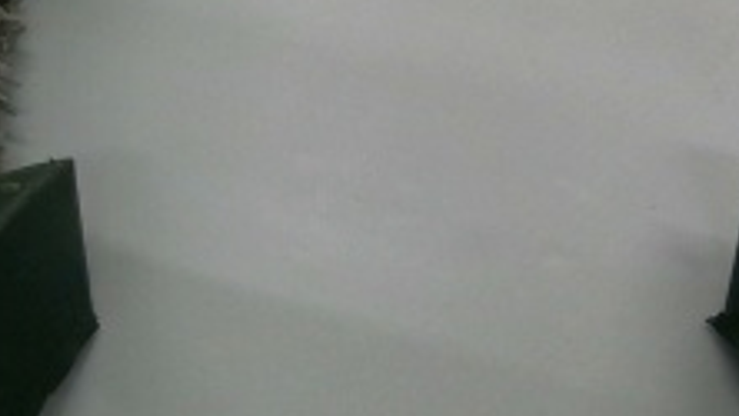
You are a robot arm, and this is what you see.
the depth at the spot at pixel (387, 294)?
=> I'd say 105mm.
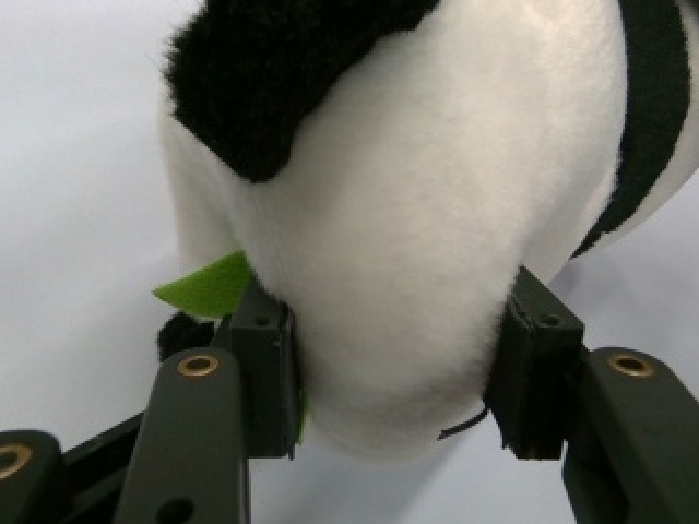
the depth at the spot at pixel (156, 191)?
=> I'd say 192mm.
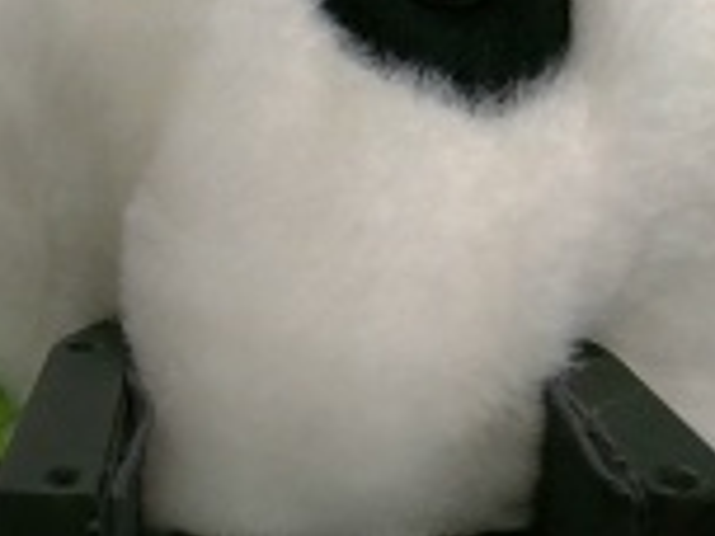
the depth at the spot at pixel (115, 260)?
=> I'd say 92mm.
